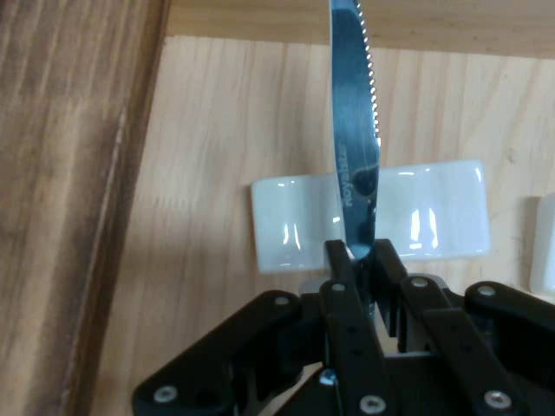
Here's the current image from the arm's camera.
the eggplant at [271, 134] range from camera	not in frame
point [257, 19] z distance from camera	25cm
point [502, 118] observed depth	24cm
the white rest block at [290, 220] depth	23cm
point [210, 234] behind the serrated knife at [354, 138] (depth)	7cm
